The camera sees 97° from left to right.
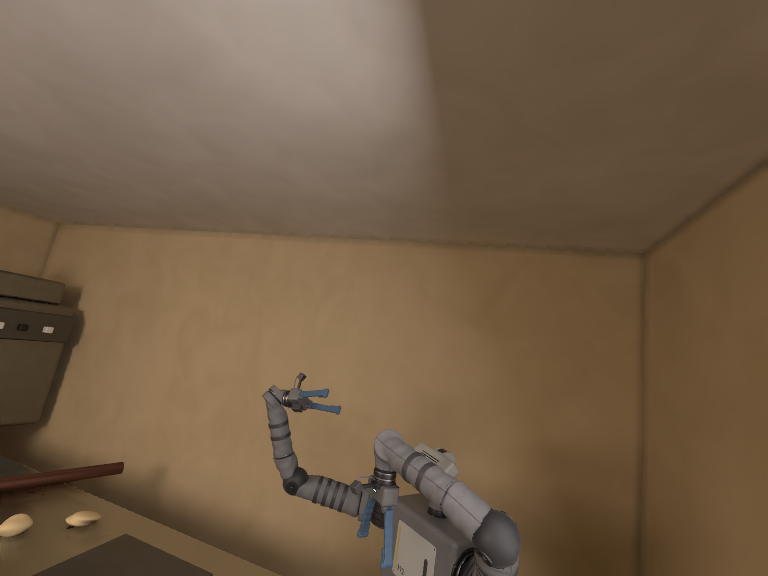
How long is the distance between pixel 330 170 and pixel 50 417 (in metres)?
3.350

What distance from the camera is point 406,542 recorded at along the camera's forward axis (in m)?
1.109

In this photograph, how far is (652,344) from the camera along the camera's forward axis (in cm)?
167.0

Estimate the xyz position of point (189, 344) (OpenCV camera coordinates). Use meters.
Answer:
(-1.503, 0.437, 2.628)

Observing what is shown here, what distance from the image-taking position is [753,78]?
788mm

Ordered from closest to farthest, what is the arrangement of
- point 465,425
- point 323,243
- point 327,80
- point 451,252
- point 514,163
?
point 327,80 → point 514,163 → point 465,425 → point 451,252 → point 323,243

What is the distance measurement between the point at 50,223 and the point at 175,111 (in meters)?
3.295

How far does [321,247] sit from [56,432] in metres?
2.740

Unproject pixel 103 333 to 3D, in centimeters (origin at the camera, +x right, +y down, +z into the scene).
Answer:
(-241.4, 39.2, 292.6)

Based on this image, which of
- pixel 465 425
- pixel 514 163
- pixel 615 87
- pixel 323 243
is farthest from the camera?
pixel 323 243

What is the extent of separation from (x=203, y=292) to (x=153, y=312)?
511mm

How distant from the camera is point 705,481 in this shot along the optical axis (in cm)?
117.7

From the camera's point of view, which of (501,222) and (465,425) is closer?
(501,222)

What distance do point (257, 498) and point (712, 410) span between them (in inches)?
93.96

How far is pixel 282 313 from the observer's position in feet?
8.024

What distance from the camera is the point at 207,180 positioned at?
1836 mm

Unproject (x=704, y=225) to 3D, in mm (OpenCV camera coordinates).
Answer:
(1256, -245, 1332)

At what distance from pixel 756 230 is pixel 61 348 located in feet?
14.336

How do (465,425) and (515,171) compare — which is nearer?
(515,171)

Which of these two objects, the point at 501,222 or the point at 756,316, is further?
the point at 501,222

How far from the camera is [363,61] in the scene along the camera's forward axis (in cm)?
91.6

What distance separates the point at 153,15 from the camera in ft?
2.887

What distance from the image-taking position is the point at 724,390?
112.7 centimetres
